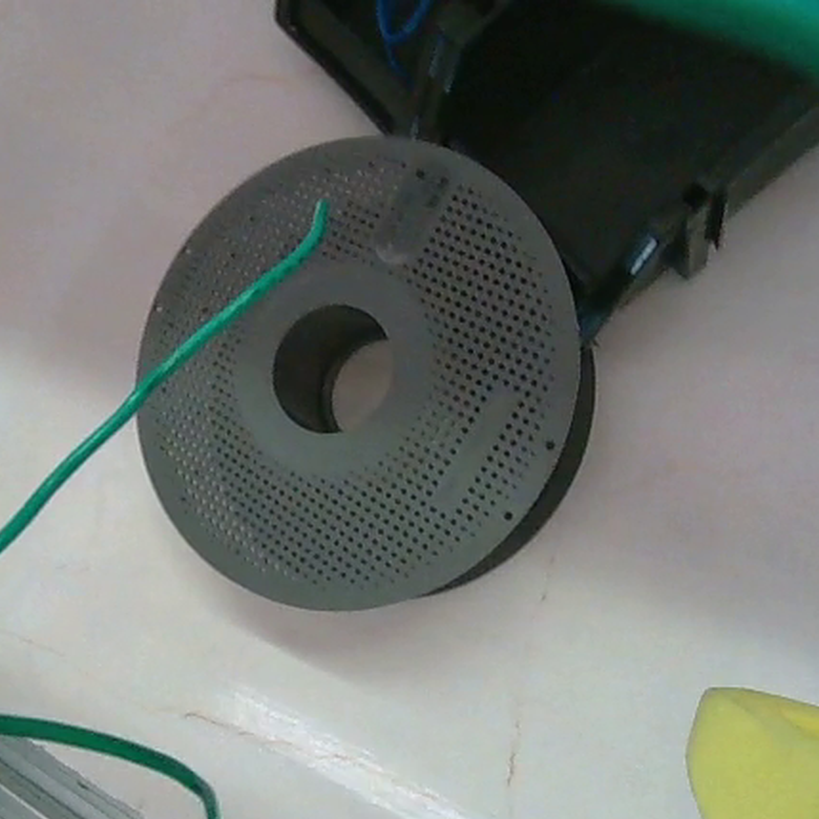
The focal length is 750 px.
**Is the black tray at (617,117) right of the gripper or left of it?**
right

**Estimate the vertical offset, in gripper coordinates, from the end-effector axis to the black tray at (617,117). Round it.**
up 6 cm

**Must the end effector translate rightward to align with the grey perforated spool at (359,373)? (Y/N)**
Y

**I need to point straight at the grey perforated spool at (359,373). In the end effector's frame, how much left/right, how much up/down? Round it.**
right 1 cm, down 6 cm

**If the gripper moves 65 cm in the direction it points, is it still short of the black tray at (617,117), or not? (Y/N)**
N

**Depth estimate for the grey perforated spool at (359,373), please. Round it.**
38 cm

